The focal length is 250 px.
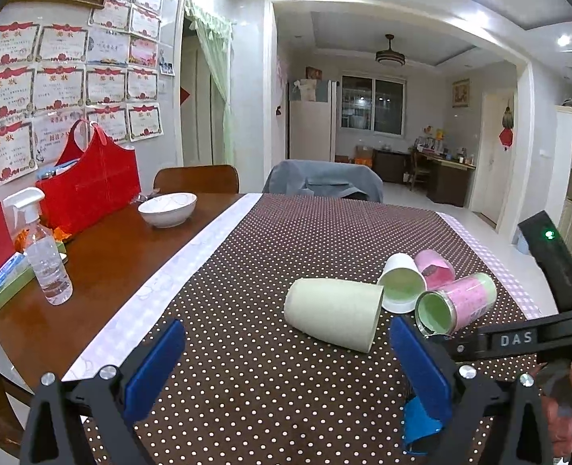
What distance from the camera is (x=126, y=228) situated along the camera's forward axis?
0.595 m

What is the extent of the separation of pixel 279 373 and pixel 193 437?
0.376 ft

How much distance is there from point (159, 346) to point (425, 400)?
104 mm

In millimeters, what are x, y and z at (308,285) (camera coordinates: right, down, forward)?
(26, 59, 272)

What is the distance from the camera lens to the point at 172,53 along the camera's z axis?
1.141 m

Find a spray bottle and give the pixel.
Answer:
(44, 258)

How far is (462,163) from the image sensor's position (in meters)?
3.150

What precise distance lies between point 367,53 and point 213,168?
4.496 meters

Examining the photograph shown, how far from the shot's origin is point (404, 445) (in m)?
0.141

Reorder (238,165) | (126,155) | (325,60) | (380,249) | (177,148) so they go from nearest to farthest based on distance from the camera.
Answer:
(380,249) → (126,155) → (177,148) → (238,165) → (325,60)

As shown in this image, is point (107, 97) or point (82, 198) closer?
point (82, 198)

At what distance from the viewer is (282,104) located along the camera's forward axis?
9.798 ft

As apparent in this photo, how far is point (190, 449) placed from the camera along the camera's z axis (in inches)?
5.53

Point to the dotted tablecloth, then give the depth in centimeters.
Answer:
(265, 254), 47.1 centimeters

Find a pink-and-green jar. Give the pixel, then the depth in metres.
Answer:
(458, 306), 0.236 metres

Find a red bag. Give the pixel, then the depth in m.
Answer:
[88, 189], 0.605 m

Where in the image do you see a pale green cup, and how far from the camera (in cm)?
(333, 314), 24.0 cm

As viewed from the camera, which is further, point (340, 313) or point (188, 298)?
point (188, 298)

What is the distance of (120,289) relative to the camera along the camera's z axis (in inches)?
13.63

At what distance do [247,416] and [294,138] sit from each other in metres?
3.944

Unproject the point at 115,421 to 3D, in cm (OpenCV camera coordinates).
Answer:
(-4.7, 5.1, 4.0)

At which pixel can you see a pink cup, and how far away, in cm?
(435, 268), 33.2 cm

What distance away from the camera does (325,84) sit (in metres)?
3.302
